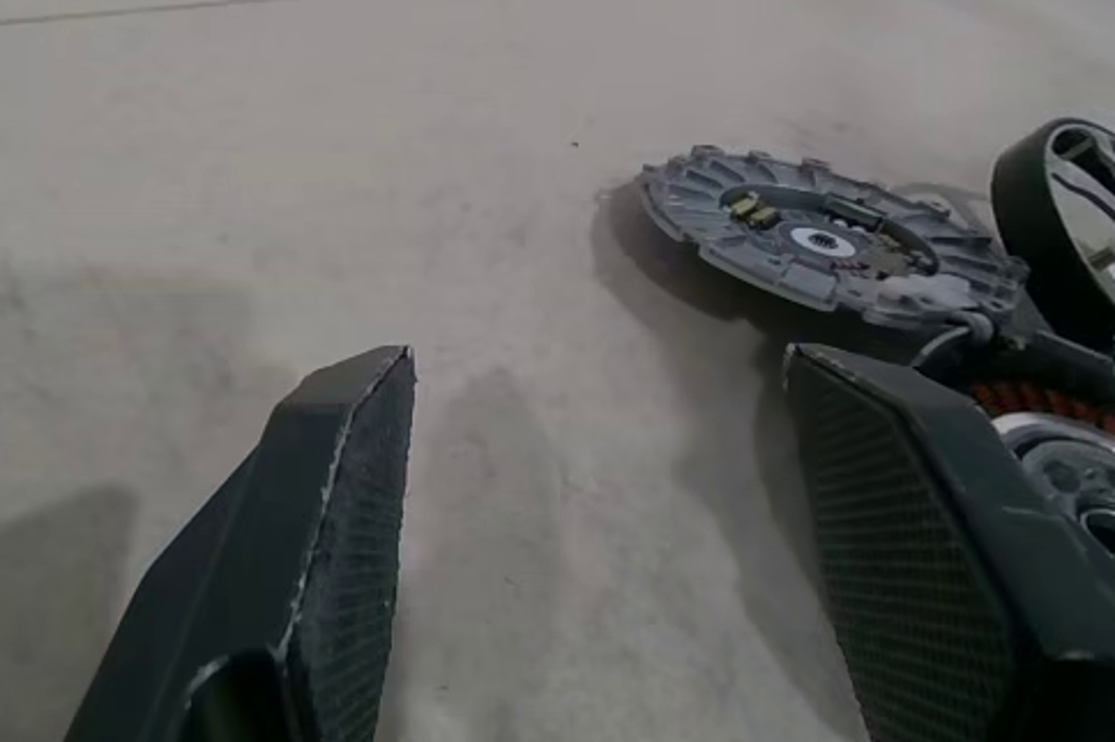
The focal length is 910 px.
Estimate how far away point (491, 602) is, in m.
0.135
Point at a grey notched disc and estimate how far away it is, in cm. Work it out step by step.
Pixel: (828, 240)
Edges: (644, 171), (1011, 307)
Apparent size = √((1011 − 644)² + (307 − 171)²) = 391 px
True size ≈ 8.3 cm
Distance from the camera = focal length × true size / apparent size = 910 × 8.3 / 391 = 19.3 cm
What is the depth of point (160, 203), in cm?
17.8
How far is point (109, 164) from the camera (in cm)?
18.2
